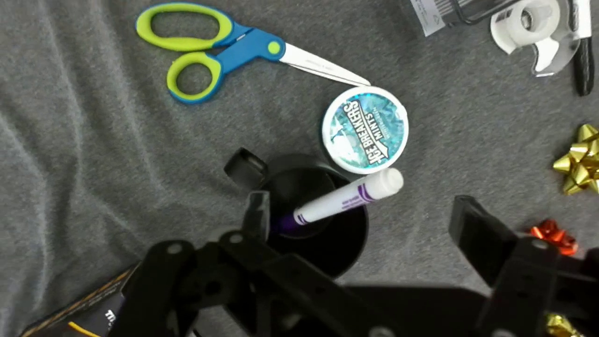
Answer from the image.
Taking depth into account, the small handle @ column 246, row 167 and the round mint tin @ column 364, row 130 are 122 millimeters apart.
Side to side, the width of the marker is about 14 millimeters.
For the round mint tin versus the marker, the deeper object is the round mint tin.
